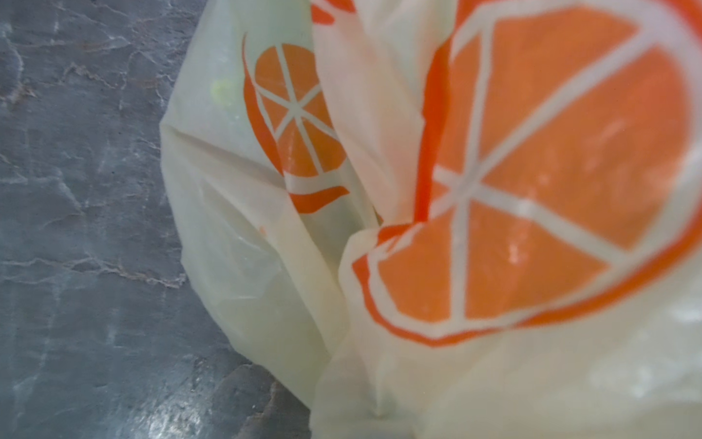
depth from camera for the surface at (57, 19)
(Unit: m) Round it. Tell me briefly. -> The estimated depth of the surface at (57, 19) from the camera is 0.14 m.
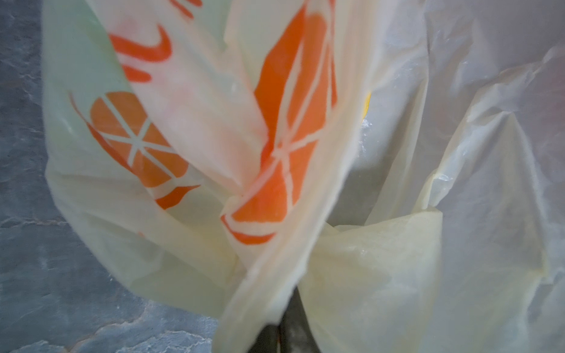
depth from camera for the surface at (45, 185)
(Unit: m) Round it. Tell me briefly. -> The estimated depth of the surface at (45, 185) from the camera is 0.11 m.
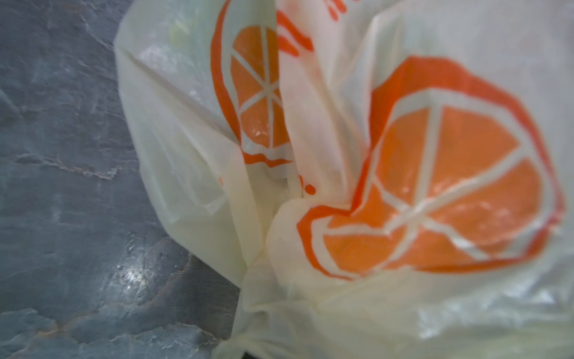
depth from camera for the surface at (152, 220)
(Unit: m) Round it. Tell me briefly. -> The estimated depth of the surface at (152, 220) from the camera is 0.10 m.
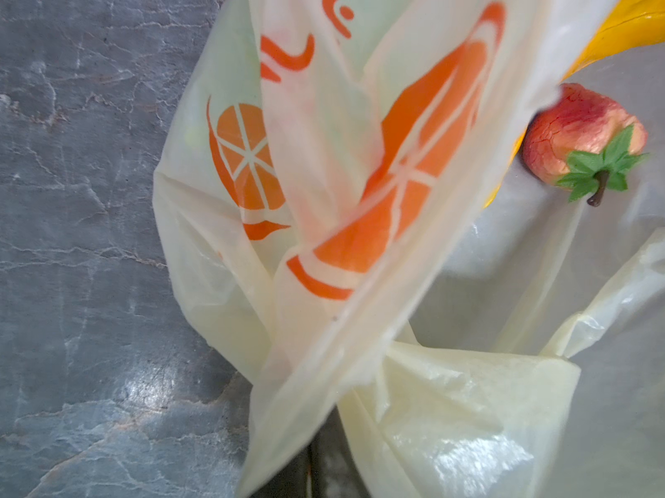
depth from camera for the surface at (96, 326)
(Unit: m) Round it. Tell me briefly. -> The estimated depth of the surface at (96, 326) from the camera is 0.12 m.
